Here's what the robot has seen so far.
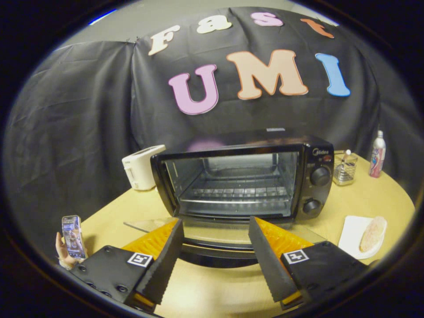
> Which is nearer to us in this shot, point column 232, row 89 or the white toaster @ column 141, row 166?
the white toaster @ column 141, row 166
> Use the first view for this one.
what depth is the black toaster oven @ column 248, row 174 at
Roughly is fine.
roughly 18 inches
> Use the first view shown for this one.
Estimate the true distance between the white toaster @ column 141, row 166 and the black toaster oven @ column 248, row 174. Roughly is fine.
roughly 16 inches
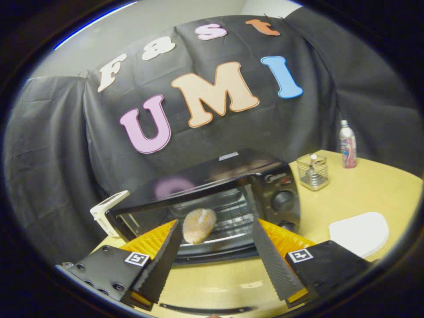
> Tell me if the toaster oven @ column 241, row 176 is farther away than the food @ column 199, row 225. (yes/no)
no
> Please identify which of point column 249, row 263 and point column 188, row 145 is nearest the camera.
point column 249, row 263
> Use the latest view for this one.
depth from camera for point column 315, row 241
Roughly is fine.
roughly 7 inches
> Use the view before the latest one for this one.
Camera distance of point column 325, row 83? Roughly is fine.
roughly 18 inches
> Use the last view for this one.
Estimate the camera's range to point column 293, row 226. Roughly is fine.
roughly 7 inches
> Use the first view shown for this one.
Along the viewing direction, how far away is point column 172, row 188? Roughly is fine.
roughly 12 inches
